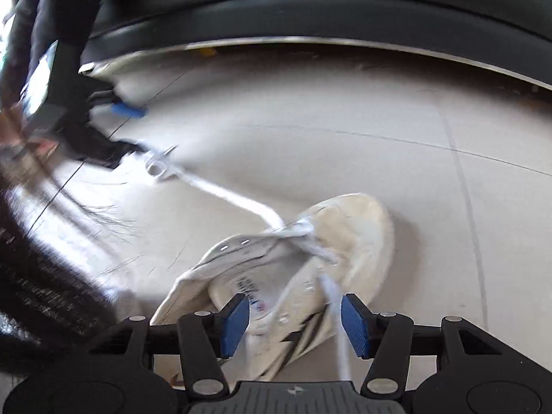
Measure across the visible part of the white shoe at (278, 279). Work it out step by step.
Physical span ≈ 9.0 cm
Endpoints: (246, 235), (323, 341)
Span in the image = √((323 − 246)² + (341 − 235)²) = 131 px
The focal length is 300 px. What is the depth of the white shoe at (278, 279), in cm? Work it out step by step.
Depth = focal length × physical span ÷ span in the image = 300 × 9.0 ÷ 131 = 20.6 cm
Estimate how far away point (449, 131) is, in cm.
42.4
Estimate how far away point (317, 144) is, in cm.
41.0
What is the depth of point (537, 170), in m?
0.367
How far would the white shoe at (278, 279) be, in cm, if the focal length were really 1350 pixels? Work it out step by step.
Depth = focal length × physical span ÷ span in the image = 1350 × 9.0 ÷ 131 = 92.7 cm
